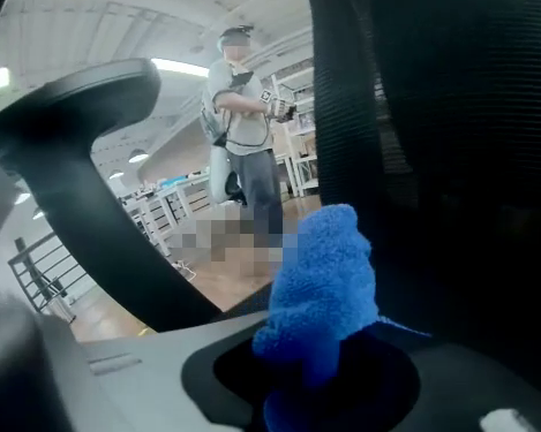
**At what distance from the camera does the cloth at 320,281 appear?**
About 70 mm.

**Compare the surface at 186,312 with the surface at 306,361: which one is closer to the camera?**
The surface at 306,361.

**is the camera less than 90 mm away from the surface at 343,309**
Yep.

